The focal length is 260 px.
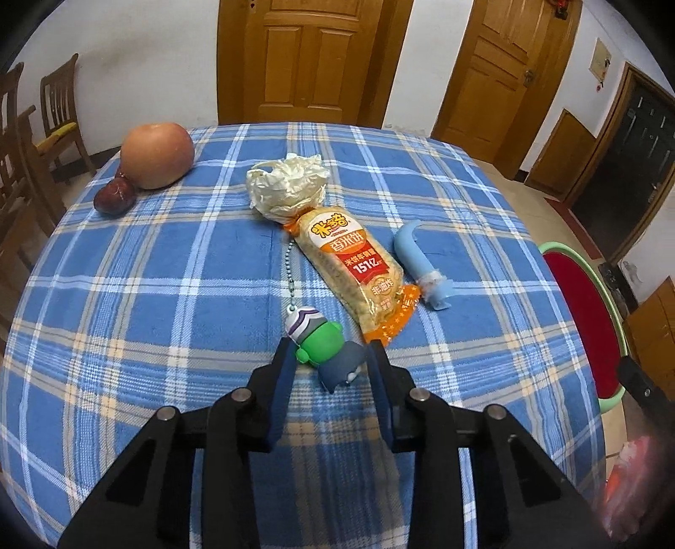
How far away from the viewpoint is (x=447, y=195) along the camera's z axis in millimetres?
247

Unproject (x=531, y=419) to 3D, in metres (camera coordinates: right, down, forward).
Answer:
(0.135, 0.095, 0.119)

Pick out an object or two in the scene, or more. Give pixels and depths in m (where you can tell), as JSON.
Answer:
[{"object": "apple", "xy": [157, 153], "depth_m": 0.167}, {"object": "small dark red fruit", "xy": [113, 197]}, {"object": "bin", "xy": [581, 304]}, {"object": "orange snack packet", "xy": [359, 270], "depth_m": 0.145}, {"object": "crumpled white wrapper", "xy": [289, 186], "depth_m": 0.154}, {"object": "blue plaid tablecloth", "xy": [147, 295], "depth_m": 0.136}]

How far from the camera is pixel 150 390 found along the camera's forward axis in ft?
0.343

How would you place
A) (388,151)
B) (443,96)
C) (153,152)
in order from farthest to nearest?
1. (443,96)
2. (388,151)
3. (153,152)

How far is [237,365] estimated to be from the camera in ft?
0.405

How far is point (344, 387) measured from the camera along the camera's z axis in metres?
0.125

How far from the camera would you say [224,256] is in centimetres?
16.3

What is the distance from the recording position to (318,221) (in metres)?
0.162

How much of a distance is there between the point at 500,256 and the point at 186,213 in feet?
0.911

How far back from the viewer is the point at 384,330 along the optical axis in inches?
5.49

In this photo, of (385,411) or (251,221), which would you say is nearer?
(385,411)

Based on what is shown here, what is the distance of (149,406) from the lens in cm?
9.9

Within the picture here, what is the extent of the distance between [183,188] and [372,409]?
0.762ft

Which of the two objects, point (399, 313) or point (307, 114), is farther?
point (307, 114)

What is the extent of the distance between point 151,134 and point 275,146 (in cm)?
14.0

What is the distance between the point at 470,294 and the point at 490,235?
8.9 centimetres

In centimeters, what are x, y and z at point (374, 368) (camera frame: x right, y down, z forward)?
(1.6, 3.5, 9.8)
